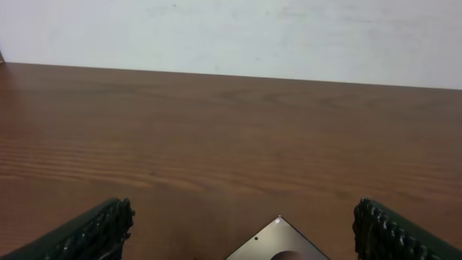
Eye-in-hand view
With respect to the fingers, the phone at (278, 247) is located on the right.
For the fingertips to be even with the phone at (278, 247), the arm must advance 10.1 centimetres.
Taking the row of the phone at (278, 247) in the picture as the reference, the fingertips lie above it.
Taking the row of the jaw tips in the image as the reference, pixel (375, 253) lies below it.
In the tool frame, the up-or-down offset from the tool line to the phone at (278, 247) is 14.6 centimetres down.
